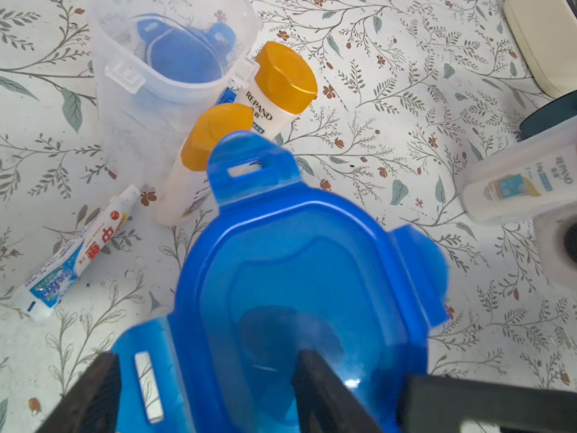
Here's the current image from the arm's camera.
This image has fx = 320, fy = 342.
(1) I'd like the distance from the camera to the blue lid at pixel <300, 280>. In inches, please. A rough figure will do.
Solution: 4 in.
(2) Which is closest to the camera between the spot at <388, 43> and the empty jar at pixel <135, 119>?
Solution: The empty jar at pixel <135, 119>, by the look of it.
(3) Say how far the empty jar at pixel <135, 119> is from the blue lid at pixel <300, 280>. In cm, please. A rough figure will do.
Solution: Roughly 12 cm in a straight line.
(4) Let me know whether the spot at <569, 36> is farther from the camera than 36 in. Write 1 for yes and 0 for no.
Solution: 0
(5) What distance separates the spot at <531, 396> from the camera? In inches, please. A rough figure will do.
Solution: The camera is 4 in from the spot at <531, 396>.
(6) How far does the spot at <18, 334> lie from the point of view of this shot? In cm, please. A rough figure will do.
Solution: Approximately 18 cm.
